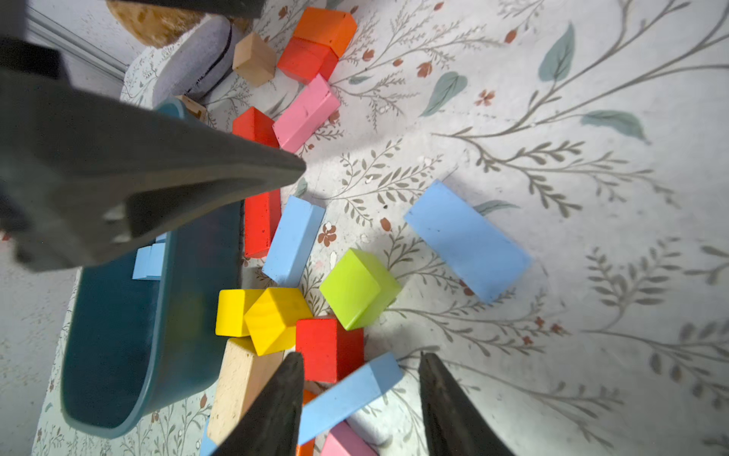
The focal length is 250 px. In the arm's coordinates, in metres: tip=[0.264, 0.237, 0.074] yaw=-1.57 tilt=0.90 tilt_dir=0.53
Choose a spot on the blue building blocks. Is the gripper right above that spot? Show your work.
Blue building blocks: at (467, 241)
Going straight down, the gripper lands at: (419, 346)
Offset right in the picture ≈ 0.033 m
Offset up in the picture ≈ 0.051 m
Picture right, in the arm's axes = (cos(yaw), sin(yaw)) = (cos(-1.57), sin(-1.57)) = (0.001, -1.000)
Picture up, in the arm's axes = (-sin(yaw), cos(yaw)) = (1.000, 0.001)
Move = offset right × picture right + offset up × picture up = 0.033 × (0.001, -1.000) + 0.051 × (1.000, 0.001) = (0.051, -0.033) m
Goal = tip + move = (0.264, 0.237) + (0.051, -0.033) = (0.315, 0.204) m
Distance to move = √(0.051² + (-0.033)²) = 0.061 m
Lined up (within 0.02 m)? 0.061 ≥ 0.02, so no
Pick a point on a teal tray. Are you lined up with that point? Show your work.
Teal tray: at (111, 347)
Going straight down, the gripper lands at: (419, 346)
Offset right in the picture ≈ -0.293 m
Offset up in the picture ≈ -0.020 m
Picture right, in the arm's axes = (cos(yaw), sin(yaw)) = (cos(-1.57), sin(-1.57)) = (0.001, -1.000)
Picture up, in the arm's axes = (-sin(yaw), cos(yaw)) = (1.000, 0.001)
Move = offset right × picture right + offset up × picture up = -0.293 × (0.001, -1.000) + (-0.020) × (1.000, 0.001) = (-0.020, 0.293) m
Goal = tip + move = (0.264, 0.237) + (-0.020, 0.293) = (0.244, 0.530) m
Distance to move = √((-0.020)² + 0.293²) = 0.294 m
Lined up (within 0.02 m)? 0.294 ≥ 0.02, so no
